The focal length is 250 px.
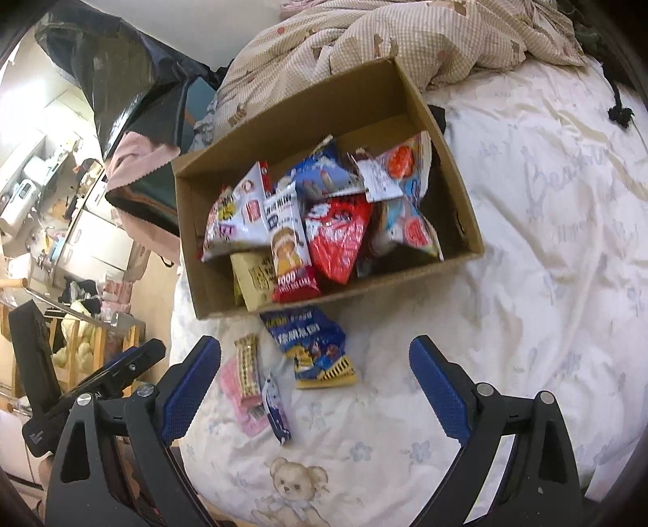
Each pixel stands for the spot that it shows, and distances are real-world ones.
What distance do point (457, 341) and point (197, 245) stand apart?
0.298 meters

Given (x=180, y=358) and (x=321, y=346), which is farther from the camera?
(x=180, y=358)

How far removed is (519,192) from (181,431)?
325mm

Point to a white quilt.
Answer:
(538, 226)

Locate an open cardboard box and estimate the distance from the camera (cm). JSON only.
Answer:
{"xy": [307, 109], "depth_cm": 21.2}

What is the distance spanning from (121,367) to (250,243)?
0.161 meters

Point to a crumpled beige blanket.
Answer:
(405, 36)

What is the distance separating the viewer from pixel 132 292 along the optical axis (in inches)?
74.13

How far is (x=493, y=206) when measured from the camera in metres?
0.210

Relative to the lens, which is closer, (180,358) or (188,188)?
(188,188)

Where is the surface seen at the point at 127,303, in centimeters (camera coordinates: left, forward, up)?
(172.5, 182.2, -31.9)

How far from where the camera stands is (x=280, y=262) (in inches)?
8.15

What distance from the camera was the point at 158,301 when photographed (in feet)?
4.845

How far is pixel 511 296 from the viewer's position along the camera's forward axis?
0.173 m

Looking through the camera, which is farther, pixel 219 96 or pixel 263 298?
pixel 219 96

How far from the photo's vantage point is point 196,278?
0.265 metres

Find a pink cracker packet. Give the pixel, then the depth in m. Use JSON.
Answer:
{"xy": [233, 382], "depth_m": 0.297}

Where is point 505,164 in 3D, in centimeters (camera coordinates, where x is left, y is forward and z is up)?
(-22.2, 20.7, 12.2)

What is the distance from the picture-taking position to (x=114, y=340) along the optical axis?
1285mm

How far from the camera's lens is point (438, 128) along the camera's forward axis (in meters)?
0.143

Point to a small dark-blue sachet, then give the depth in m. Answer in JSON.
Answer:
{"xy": [278, 413], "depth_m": 0.238}

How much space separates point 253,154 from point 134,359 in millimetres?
253

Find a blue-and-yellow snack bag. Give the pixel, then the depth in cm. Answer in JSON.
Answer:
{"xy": [314, 345], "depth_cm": 23.1}
